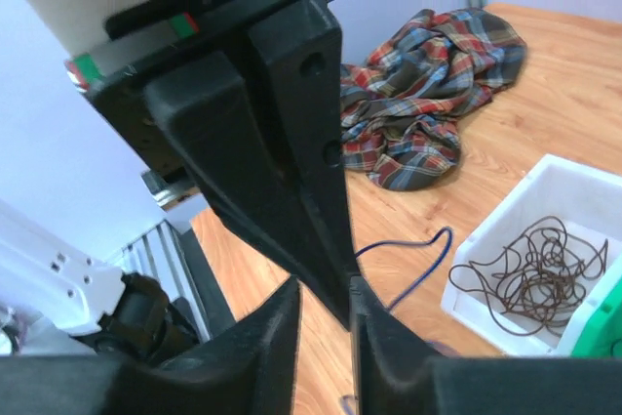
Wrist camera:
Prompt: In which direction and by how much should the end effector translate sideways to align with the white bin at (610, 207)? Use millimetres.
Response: 252 millimetres right, roughly.

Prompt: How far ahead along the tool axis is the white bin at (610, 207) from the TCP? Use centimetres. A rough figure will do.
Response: Around 19 centimetres forward.

